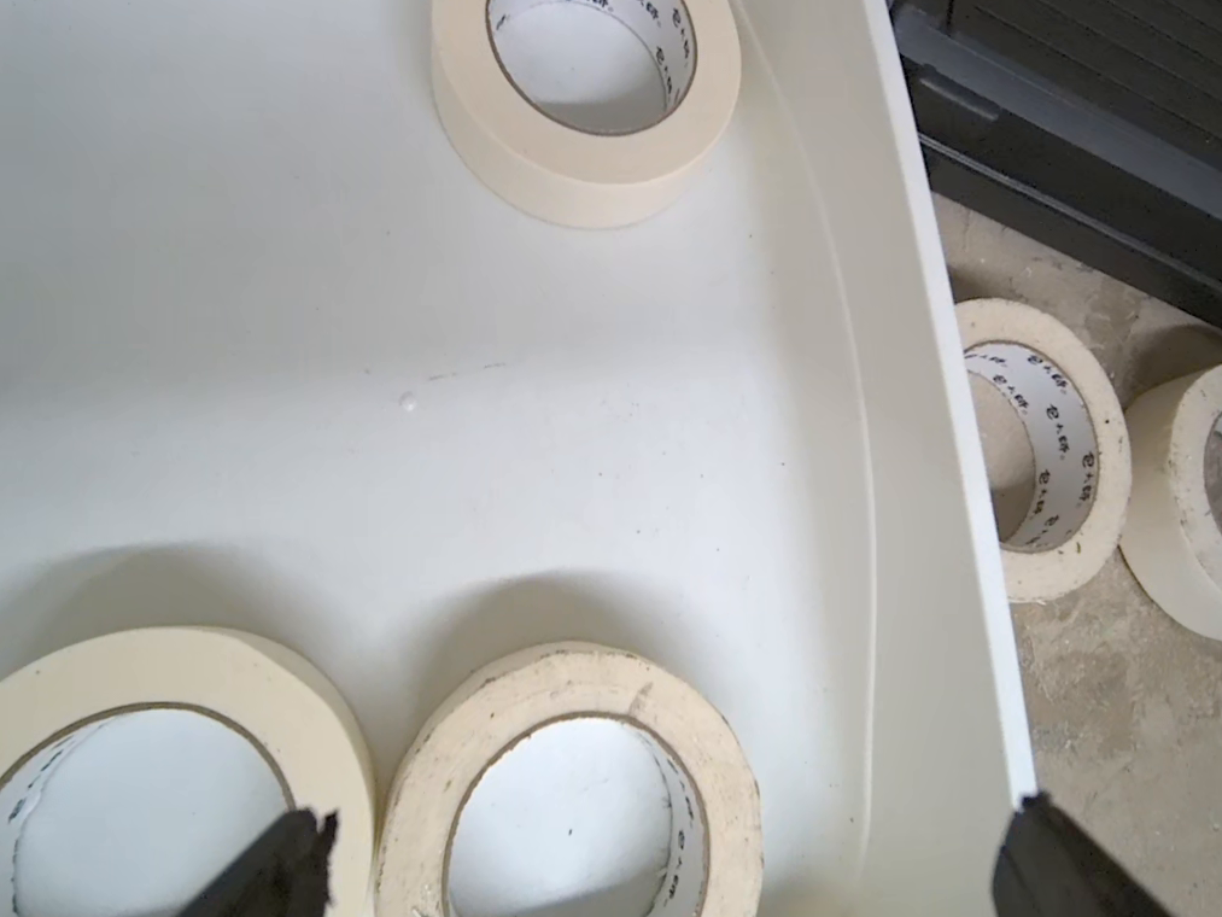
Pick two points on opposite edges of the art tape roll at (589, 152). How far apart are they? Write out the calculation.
Actual size ≈ 11.6 cm
Edge pixels: (432, 56), (740, 56)
Size in pixels = 740 - 432 = 308 px
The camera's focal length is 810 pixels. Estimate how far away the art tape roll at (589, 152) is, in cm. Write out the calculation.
Depth = focal length * actual size / size in pixels = 810 * 11.6 / 308 = 30.5 cm
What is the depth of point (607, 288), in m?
0.321
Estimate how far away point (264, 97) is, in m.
0.296
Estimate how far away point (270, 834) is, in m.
0.087
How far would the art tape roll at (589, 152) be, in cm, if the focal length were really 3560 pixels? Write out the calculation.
Depth = focal length * actual size / size in pixels = 3560 * 11.6 / 308 = 134.1 cm
